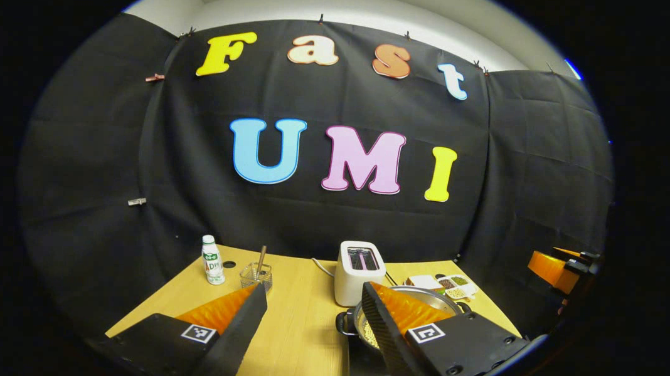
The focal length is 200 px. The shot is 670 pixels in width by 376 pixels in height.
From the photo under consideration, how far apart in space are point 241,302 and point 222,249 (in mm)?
836

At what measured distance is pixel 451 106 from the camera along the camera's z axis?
35.11 inches

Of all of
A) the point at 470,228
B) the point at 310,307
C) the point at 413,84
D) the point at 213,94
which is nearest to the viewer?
the point at 310,307

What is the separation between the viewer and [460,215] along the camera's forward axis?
3.293 feet

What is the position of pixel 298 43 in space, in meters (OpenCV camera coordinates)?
(-0.160, -0.842, 0.767)

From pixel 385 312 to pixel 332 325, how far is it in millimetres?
483

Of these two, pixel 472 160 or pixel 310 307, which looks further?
pixel 472 160

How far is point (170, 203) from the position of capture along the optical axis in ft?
2.487

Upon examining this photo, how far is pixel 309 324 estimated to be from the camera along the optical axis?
16.95 inches

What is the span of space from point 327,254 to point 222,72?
1164mm

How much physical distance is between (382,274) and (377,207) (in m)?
0.470

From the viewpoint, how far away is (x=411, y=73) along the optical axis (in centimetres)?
84.9

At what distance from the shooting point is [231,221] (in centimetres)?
84.3

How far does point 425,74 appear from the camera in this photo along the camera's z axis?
85.5cm

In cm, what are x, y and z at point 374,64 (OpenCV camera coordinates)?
(21.0, -70.3, 82.2)

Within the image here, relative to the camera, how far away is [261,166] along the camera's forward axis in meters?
0.836

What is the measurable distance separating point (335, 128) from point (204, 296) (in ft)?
2.901

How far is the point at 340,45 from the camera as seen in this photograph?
2.612ft

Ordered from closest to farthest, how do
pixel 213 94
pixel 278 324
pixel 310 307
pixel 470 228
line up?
pixel 278 324 < pixel 310 307 < pixel 213 94 < pixel 470 228

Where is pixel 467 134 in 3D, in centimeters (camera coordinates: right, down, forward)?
(75.3, -34.7, 92.5)

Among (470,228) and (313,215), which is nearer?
(313,215)

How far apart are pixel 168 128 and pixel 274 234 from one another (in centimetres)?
81.6
